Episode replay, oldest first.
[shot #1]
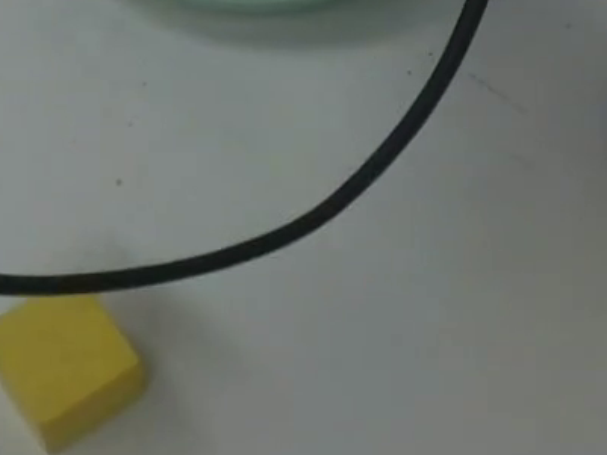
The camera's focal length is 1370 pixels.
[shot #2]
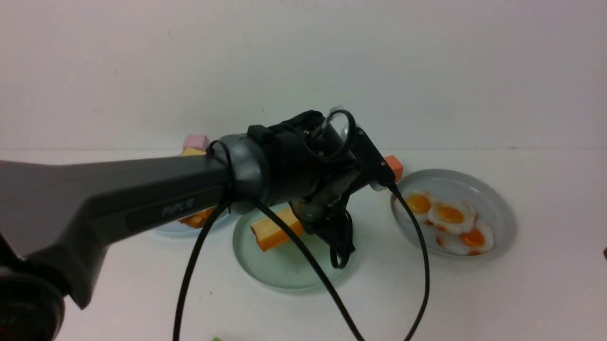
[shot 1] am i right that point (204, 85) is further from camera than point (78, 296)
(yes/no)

Yes

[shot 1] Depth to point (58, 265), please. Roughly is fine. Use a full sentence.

From the lens, point (58, 265) is about 44cm away.

